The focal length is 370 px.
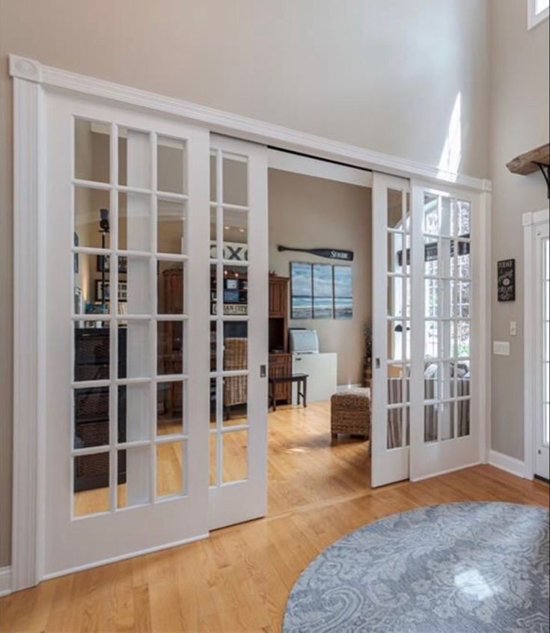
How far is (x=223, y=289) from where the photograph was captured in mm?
2162

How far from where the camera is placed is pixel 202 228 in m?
2.05

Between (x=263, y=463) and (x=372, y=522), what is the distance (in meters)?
0.74

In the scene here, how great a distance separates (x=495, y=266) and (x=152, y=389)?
239cm

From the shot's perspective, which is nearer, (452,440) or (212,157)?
(212,157)

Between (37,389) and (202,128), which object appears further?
(202,128)

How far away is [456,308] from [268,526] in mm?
2112

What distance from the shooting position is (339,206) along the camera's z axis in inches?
245

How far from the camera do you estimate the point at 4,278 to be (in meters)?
1.63

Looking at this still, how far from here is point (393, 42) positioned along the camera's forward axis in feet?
8.30

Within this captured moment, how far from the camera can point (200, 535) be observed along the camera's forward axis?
2.05 meters

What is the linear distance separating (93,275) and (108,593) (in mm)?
1476

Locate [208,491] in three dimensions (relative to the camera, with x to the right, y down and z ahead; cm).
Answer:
(-38, 99, 208)

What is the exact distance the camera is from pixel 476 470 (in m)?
2.95

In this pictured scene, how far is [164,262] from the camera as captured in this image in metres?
1.98

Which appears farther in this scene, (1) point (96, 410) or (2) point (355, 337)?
(2) point (355, 337)

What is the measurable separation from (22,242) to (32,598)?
5.15 feet

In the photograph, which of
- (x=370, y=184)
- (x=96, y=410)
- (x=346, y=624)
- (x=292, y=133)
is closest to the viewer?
(x=346, y=624)

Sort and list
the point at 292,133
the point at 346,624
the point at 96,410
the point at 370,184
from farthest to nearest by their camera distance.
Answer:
1. the point at 370,184
2. the point at 292,133
3. the point at 96,410
4. the point at 346,624

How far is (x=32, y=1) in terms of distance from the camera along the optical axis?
1.66 metres

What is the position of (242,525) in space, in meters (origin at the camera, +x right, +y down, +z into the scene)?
(-0.19, 1.25, 2.19)

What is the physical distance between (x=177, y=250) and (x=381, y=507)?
6.74 feet

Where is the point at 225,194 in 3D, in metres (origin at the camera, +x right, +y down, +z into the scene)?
(-0.29, -0.72, 2.18)
